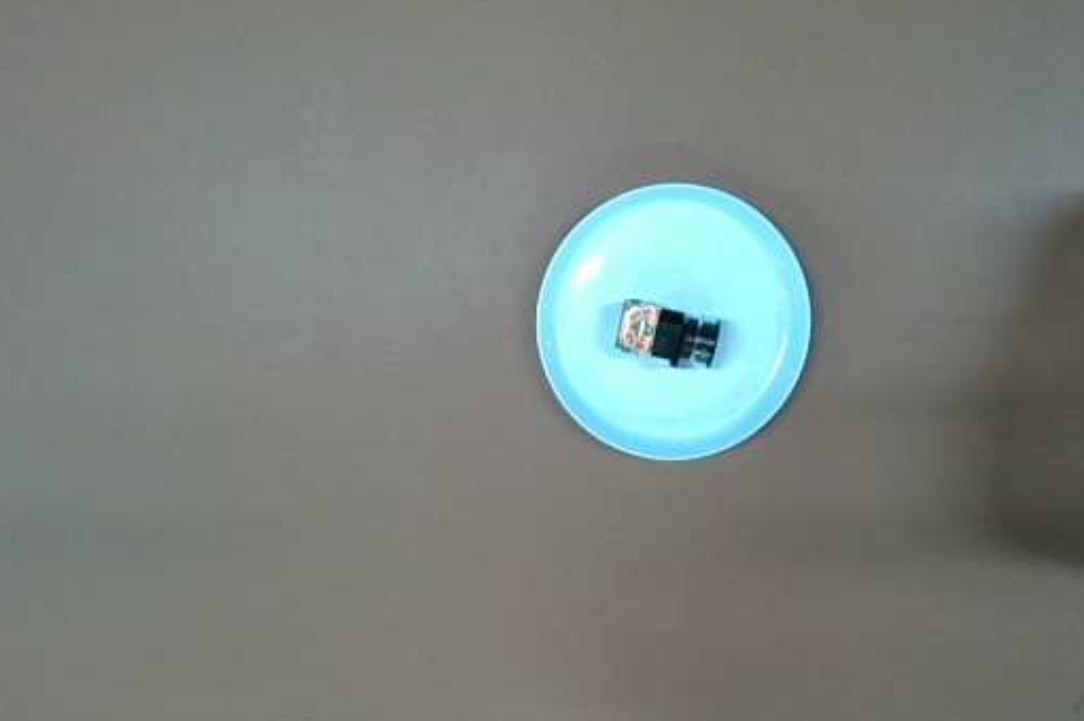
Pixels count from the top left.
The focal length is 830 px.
the light blue plate at [692, 249] real width - 185 mm
